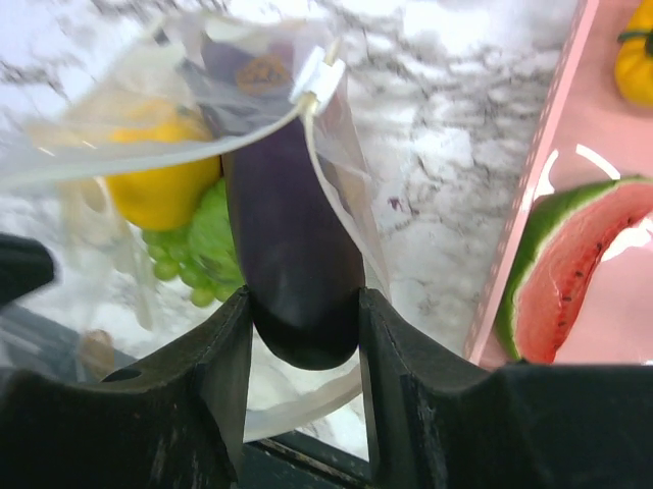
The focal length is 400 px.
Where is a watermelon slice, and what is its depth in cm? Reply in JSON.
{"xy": [582, 265], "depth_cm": 25.8}
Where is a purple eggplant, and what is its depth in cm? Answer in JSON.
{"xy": [287, 234], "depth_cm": 13.5}
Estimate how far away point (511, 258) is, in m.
0.212
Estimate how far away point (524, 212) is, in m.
0.208
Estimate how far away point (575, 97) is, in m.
0.267
